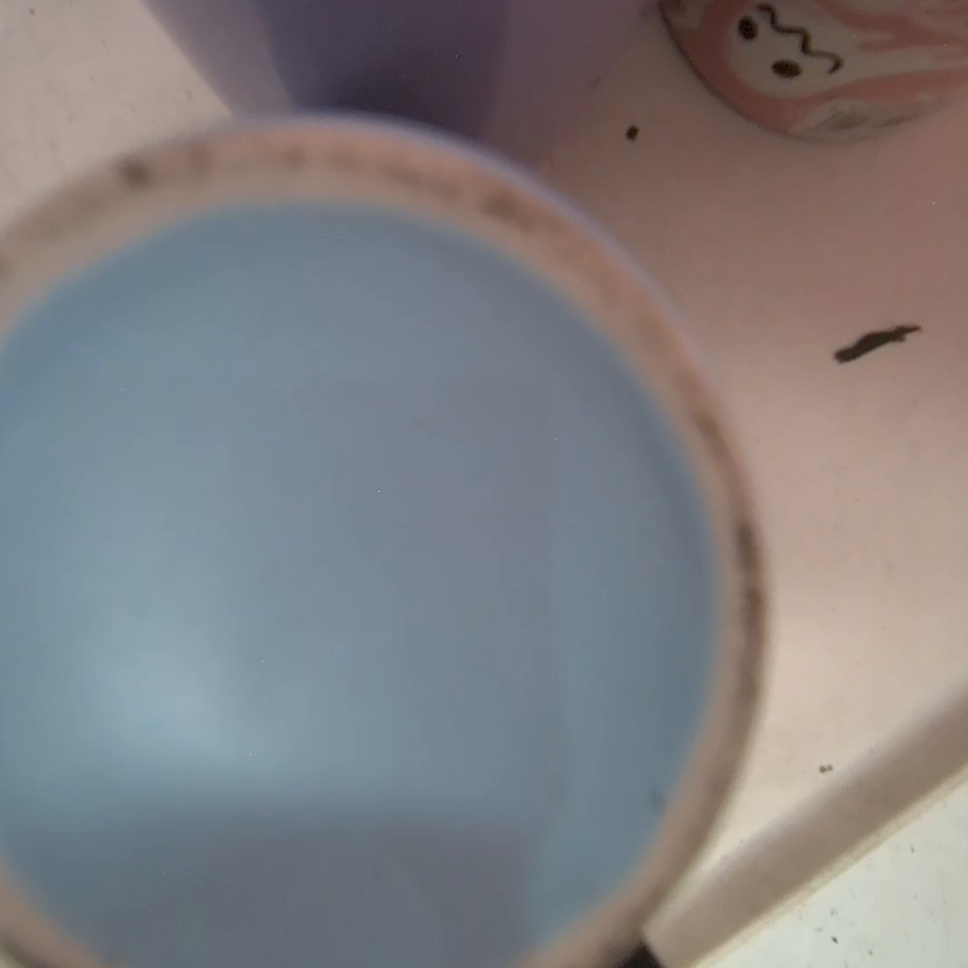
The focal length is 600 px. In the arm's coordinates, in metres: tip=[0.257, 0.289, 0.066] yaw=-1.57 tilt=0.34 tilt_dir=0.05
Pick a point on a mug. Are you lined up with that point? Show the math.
Mug: at (847, 15)
Spot straight below the gripper: (425, 629)
Gap right in the image ≈ 0.066 m
Gap up in the image ≈ 0.111 m
Image right, in the arm's axes = (cos(yaw), sin(yaw)) = (cos(-1.57), sin(-1.57)) = (0.001, -1.000)
Image up, in the arm's axes = (-sin(yaw), cos(yaw)) = (1.000, 0.001)
Move = gap right × image right + gap up × image up = 0.066 × (0.001, -1.000) + 0.111 × (1.000, 0.001) = (0.111, -0.066) m
New position = tip + move = (0.257, 0.289) + (0.111, -0.066) = (0.368, 0.223) m
Distance to move = √(0.111² + (-0.066)²) = 0.129 m
Lined up (within 0.02 m)? 0.129 ≥ 0.02, so no
